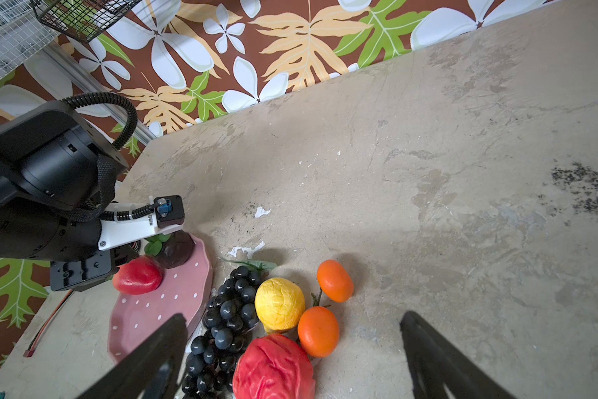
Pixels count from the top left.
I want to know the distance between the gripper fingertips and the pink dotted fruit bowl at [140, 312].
About 38.6 centimetres
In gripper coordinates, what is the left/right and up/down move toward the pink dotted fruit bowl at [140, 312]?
Left: 24.8 centimetres; down: 23.0 centimetres
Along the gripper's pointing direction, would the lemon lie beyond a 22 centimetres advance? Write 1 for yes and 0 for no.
0
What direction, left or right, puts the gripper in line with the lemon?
Left
